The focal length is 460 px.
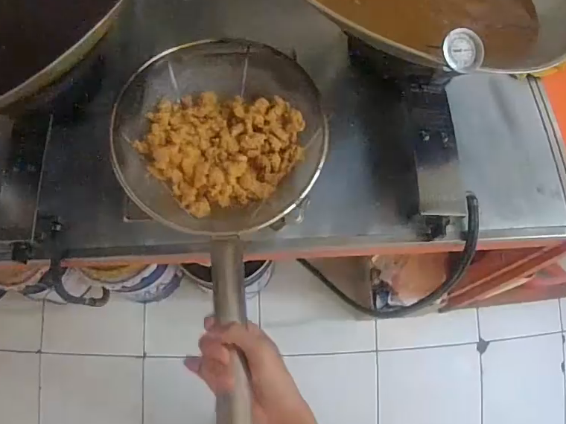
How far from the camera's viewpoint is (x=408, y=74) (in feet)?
2.595

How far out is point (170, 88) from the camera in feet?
2.123

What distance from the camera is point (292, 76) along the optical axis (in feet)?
2.086

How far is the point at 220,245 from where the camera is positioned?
1.768ft

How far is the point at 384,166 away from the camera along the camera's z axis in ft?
2.524

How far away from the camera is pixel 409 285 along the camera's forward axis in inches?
51.52

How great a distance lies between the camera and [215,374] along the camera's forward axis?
1.274 feet

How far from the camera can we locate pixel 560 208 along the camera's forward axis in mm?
760

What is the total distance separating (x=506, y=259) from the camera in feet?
3.272
